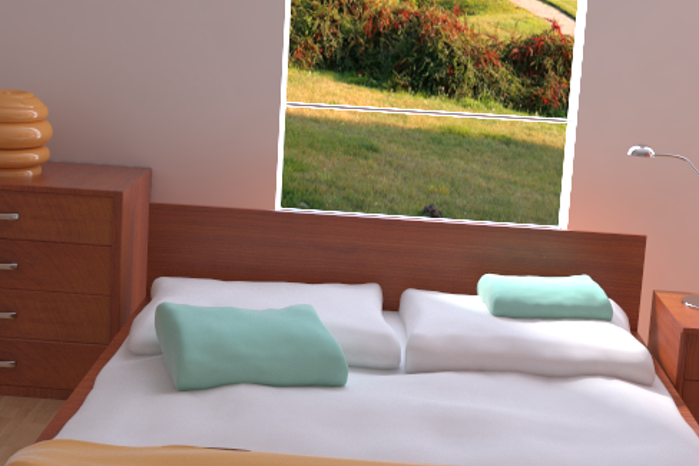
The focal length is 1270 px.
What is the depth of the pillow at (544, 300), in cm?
340.9
